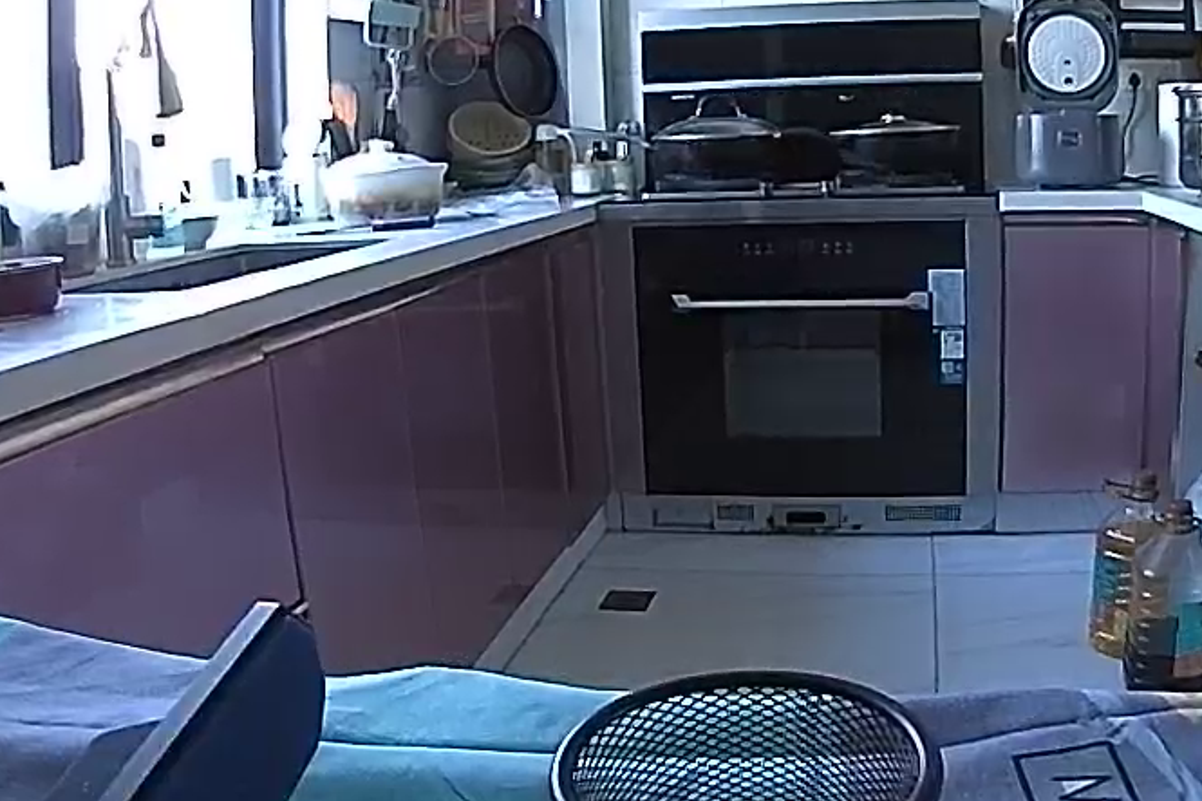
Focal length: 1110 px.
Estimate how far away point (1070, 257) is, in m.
2.374
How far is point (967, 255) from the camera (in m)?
2.402
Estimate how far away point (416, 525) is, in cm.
157.9
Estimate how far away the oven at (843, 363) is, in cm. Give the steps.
True size ~ 87.2 cm
Opposite edges: (613, 363), (998, 363)
Apparent size = 998 - 613 = 385 px
Depth = focal length * true size / apparent size = 1110 * 87.2 / 385 = 251.4 cm
